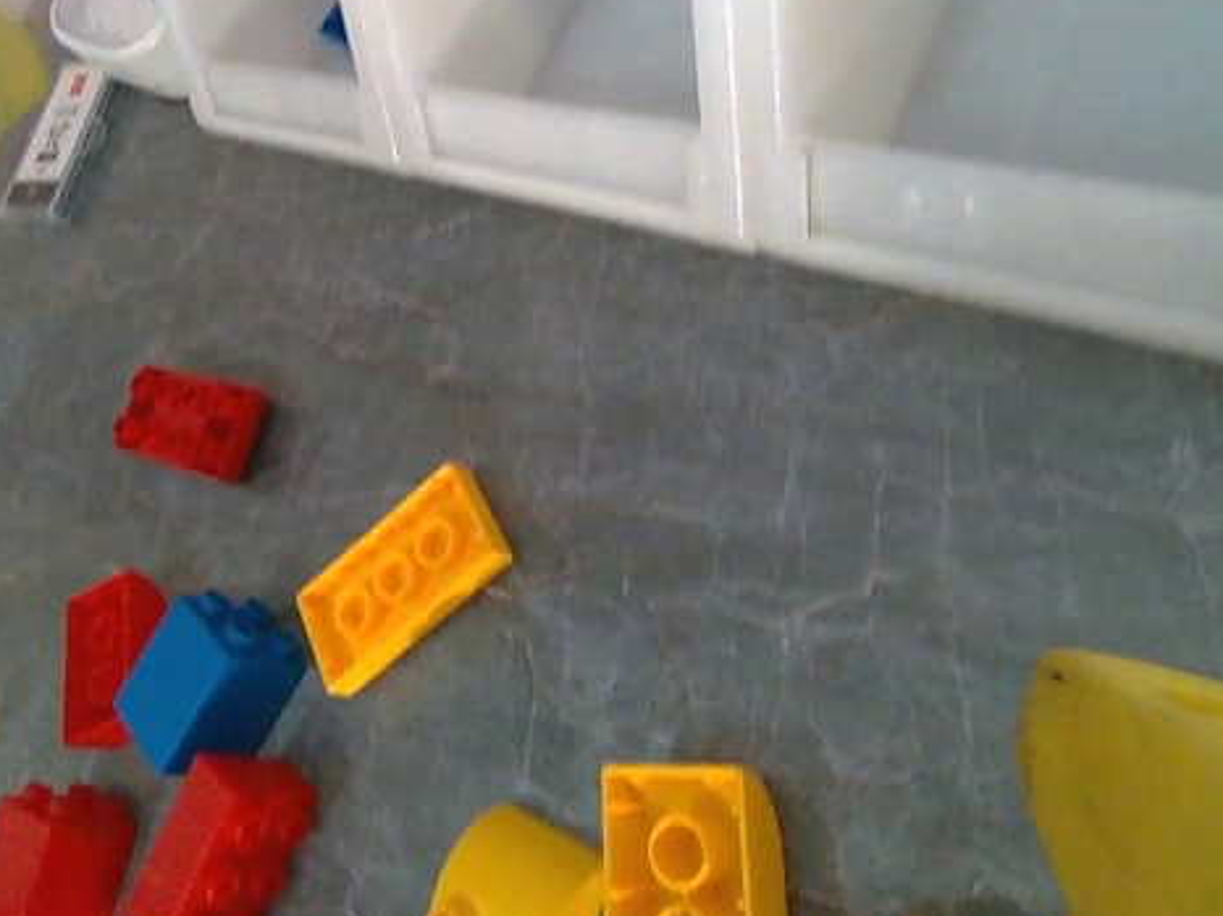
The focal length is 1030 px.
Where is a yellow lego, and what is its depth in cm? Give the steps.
Pixel: (694, 862)
Opposite edges: (604, 858), (783, 858)
Apparent span = 783 − 604 = 179 px
Physical span ≈ 3.6 cm
Depth = focal length × physical span / apparent span = 1030 × 3.6 / 179 = 20.7 cm
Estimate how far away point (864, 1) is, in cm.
22.6
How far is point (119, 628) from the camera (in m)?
0.32
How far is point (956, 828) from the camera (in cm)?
19.6
